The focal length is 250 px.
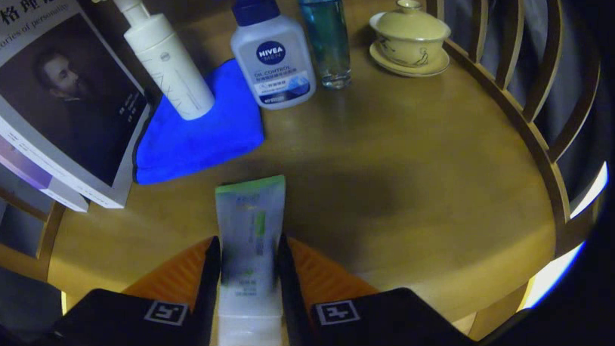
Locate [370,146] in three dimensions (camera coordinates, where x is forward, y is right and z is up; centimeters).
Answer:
(20.1, 5.3, 2.4)

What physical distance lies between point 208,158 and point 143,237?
0.349 feet

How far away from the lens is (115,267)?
165 millimetres

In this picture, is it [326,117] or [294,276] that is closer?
[294,276]

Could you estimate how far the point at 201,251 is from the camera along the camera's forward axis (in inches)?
4.78

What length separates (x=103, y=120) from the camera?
17.6cm

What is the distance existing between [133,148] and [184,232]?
0.129 meters

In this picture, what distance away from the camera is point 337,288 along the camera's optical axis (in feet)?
0.316

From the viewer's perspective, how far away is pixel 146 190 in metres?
0.209

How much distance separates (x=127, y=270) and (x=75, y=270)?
9.1 centimetres

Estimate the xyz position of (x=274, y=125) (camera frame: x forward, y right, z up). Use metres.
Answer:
(0.228, -0.030, 0.051)

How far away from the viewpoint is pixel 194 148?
203 mm

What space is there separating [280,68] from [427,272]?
0.697ft

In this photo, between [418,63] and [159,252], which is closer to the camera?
[159,252]

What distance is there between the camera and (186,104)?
21.3 cm

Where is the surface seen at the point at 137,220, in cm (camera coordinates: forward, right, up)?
(19.1, -15.6, -5.9)

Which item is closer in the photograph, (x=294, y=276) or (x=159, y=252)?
(x=294, y=276)

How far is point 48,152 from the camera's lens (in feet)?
0.364

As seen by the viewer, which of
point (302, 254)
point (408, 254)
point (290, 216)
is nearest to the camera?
point (302, 254)

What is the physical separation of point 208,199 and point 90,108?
6.12 inches

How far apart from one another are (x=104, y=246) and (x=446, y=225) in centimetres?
30.1

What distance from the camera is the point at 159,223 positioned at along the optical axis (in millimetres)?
188

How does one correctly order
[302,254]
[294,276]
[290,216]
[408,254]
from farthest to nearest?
[290,216]
[408,254]
[302,254]
[294,276]
